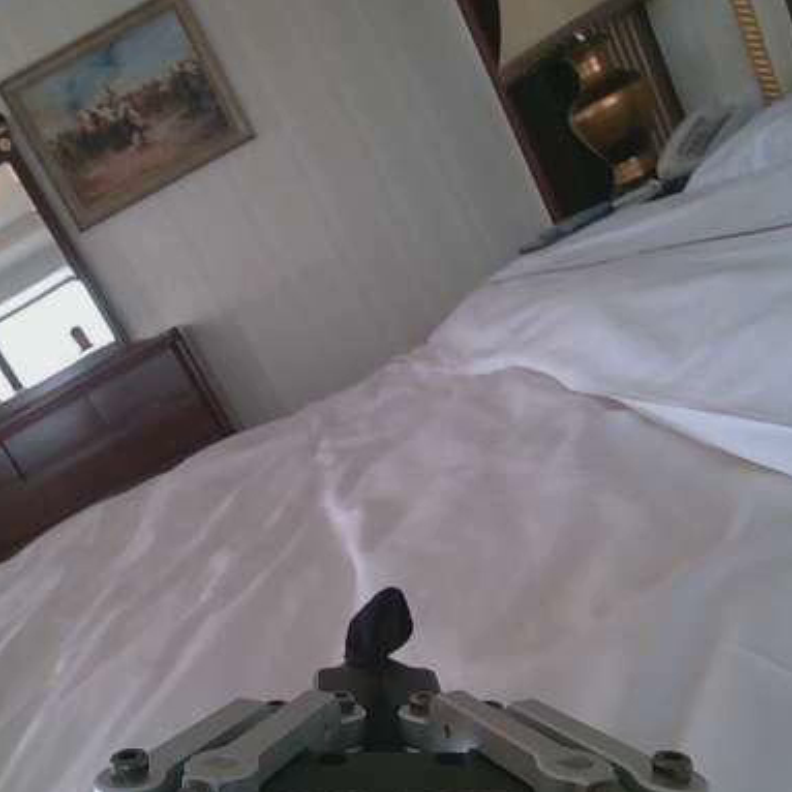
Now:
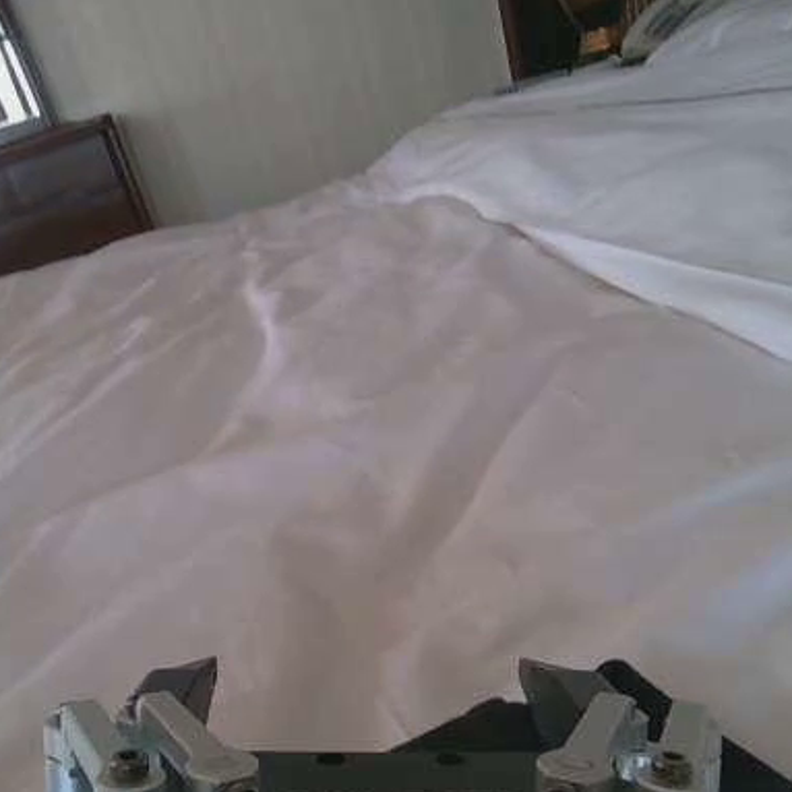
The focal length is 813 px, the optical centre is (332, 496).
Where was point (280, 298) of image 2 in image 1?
[362, 515]
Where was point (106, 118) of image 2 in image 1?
[173, 332]
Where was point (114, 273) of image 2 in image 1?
[194, 494]
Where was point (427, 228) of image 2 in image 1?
[508, 409]
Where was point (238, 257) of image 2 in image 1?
[313, 461]
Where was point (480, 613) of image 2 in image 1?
out of view
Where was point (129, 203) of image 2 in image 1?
[206, 406]
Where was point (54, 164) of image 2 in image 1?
[132, 382]
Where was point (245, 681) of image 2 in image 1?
out of view
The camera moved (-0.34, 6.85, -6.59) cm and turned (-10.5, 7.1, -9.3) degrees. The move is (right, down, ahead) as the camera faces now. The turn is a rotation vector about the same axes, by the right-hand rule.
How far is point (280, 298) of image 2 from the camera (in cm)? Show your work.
In image 1: (362, 515)
Lens distortion: small
Corrected for the turn = (362, 515) rotated by (10.5, -7.1, 9.3) degrees = (270, 362)
Parallax in y = 362 − 298 = 64 px
Pixels from centre = 362 − 496 = -134 px
Depth = (focal length × move down − pixels from centre × move ahead) / parallax = (813 × 6.85 − (-134) × (-6.59)) / 64 = (5569.05 − 883.06) / 64 = 4685.99 / 64 = 73.2 cm
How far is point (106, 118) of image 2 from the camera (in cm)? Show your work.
In image 1: (173, 332)
Lens distortion: small
Corrected for the turn = (173, 332) rotated by (10.5, -7.1, 9.3) degrees = (97, 126)
Parallax in x = 97 − 106 = -9 px, too small to triangulate
Estimated depth ≈ 265.4 cm
